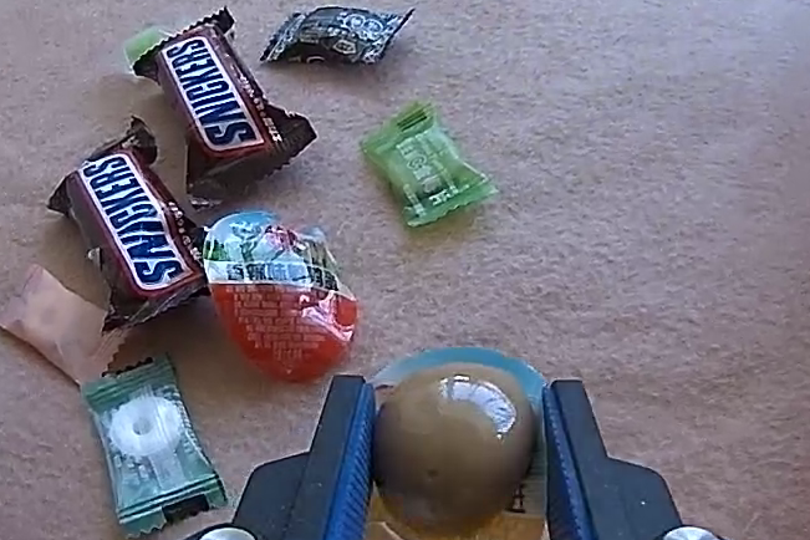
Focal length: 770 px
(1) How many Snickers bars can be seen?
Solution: There are two Snickers bars.
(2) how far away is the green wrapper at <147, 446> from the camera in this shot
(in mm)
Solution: 166
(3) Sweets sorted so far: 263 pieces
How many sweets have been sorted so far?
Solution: So far, 263 pieces have been sorted.
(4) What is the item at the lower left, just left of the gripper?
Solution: A ring-shaped white candy in a teal wrapper
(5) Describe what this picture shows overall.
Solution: Assorted wrapped sweets are scattered over a soft, pinkish-beige surface, mostly on the left side and near the top. At the bottom, a black and blue gripper has its jaws on either side of a shiny, rounded brown item.
